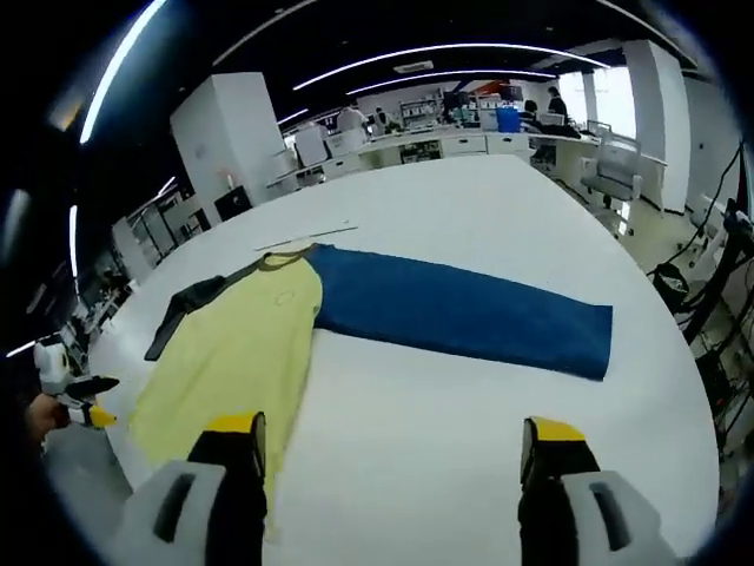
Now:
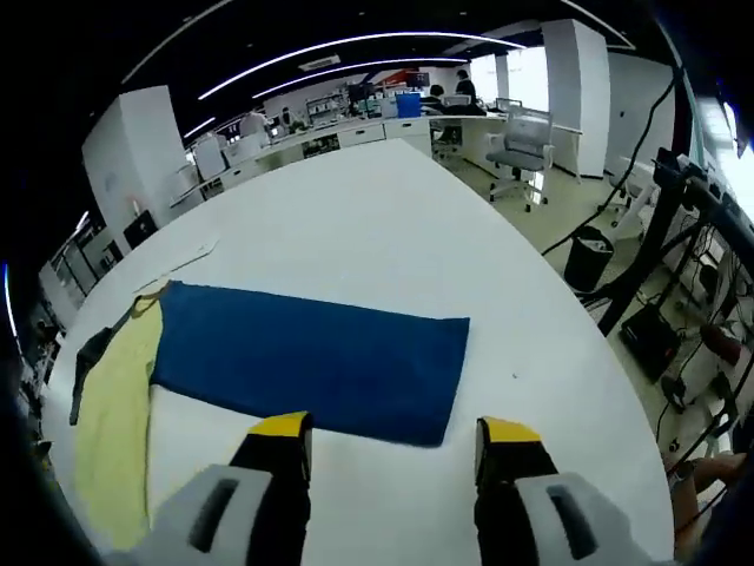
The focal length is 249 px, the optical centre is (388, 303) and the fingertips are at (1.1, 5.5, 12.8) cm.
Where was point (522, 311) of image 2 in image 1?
[635, 316]
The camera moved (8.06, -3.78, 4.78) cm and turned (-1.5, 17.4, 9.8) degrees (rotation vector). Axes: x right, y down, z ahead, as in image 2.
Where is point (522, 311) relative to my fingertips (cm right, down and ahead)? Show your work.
In image 1: (635, 316)
Lens distortion: too large to triangulate
Estimated depth ≈ 18.3 cm
Right of the camera ≈ 10.9 cm
Down from the camera ≈ 0.7 cm
From the fingertips = (right, down, depth) − fingertips = (10.9, 0.7, 18.3) − (1.1, 5.5, 12.8) = (9.8, -4.8, 5.5) cm
If I closed now, would that point be between the fingertips? no
